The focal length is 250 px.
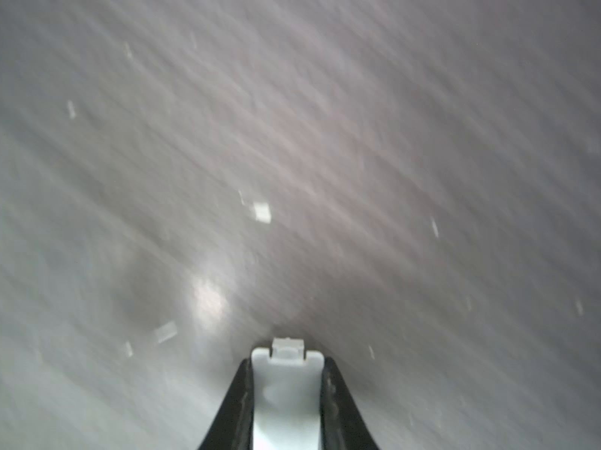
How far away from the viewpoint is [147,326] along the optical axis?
0.093 m

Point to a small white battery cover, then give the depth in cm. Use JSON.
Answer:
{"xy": [287, 390], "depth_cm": 8.9}

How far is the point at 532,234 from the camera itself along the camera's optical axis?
95 millimetres

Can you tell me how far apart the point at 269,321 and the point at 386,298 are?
0.045m

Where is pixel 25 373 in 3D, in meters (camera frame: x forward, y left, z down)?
(0.094, 0.110, 0.056)

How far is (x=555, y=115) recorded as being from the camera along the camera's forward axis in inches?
3.54

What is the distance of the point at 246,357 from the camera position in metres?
0.096

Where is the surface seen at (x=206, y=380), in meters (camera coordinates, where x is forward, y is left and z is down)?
(0.097, 0.037, 0.057)

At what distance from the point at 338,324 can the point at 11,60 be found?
14.2 cm

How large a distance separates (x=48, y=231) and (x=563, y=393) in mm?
204

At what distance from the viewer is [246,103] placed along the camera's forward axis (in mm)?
85

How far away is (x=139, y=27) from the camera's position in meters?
0.080

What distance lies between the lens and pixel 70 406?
0.316 feet

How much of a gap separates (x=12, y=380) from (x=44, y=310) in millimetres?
33

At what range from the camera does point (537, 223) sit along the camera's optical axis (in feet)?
0.310

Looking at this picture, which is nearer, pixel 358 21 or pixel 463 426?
pixel 358 21
